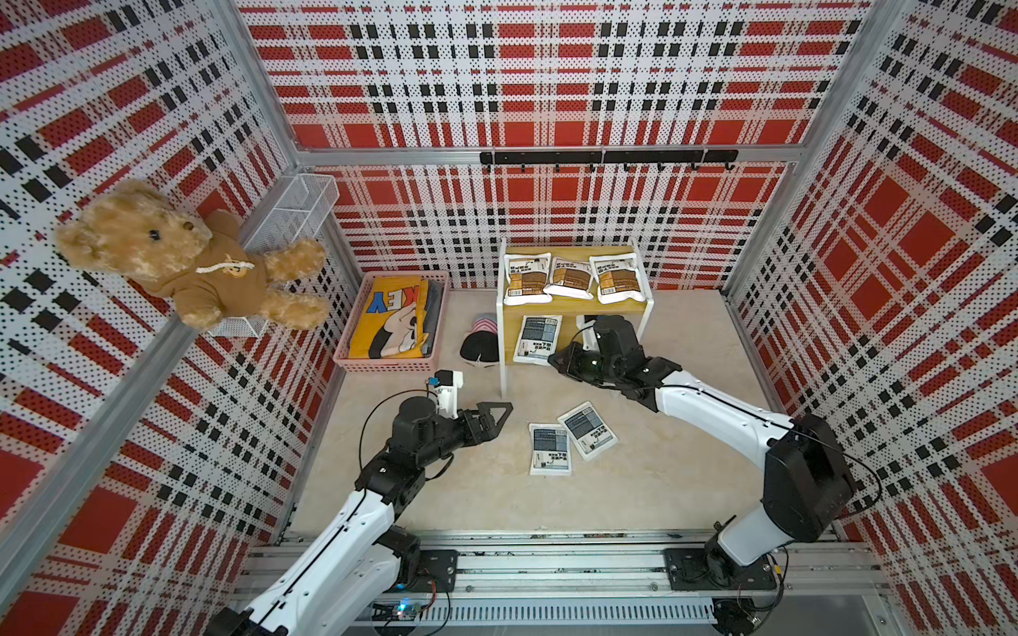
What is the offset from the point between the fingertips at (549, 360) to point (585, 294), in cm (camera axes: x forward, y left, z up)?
-9.7, -6.5, 13.5
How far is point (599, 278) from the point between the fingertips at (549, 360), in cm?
20.6
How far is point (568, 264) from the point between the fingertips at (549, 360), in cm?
20.9
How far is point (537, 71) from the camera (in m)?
0.796
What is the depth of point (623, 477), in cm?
87.3
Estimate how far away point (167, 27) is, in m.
0.616
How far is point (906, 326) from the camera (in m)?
0.695
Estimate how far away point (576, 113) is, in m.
0.864
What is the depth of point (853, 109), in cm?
80.6
